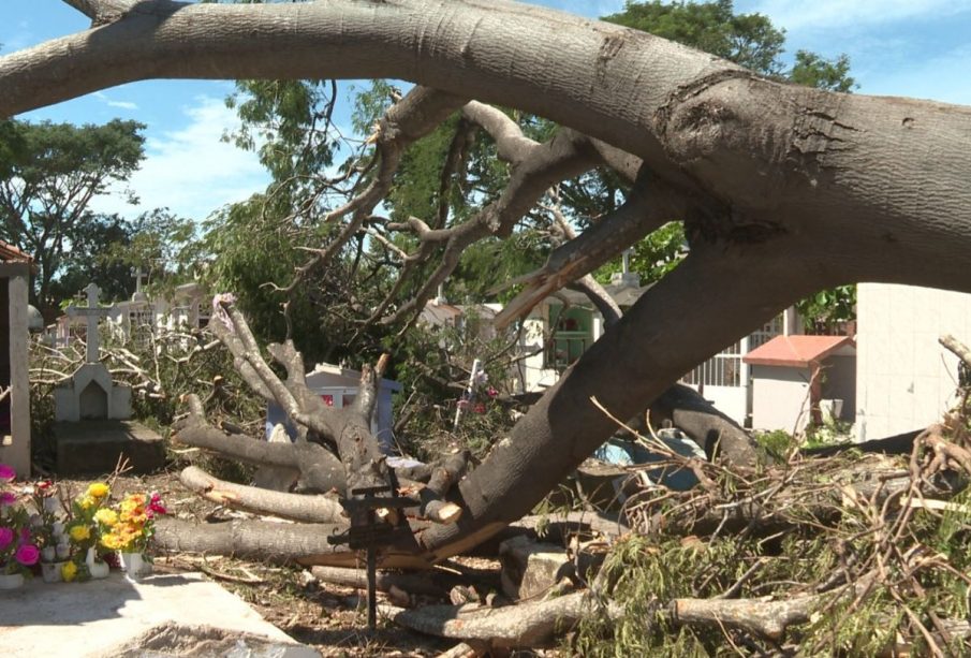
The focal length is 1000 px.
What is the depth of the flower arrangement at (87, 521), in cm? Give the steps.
Edge pixels: (96, 481), (80, 550)
Physical span ≈ 38.2 cm
Span in the image = sqrt((96 - 80)^2 + (550 - 481)^2) = 71 px
Depth = focal length * physical span / span in the image = 1000 * 38.2 / 71 = 538.0 cm
